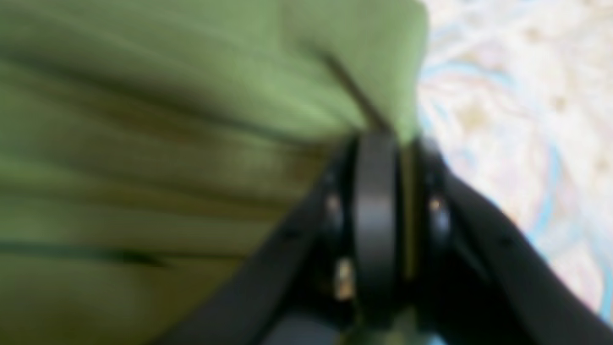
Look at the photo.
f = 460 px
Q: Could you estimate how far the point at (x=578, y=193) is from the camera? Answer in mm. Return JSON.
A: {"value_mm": 172}
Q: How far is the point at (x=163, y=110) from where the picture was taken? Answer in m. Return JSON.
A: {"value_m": 0.154}
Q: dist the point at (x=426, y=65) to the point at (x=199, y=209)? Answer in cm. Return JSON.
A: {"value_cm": 10.0}
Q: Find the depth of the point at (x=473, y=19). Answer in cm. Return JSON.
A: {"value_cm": 18.3}
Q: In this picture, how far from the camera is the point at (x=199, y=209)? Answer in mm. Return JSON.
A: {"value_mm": 153}
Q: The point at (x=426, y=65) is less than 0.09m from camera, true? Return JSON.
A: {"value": false}
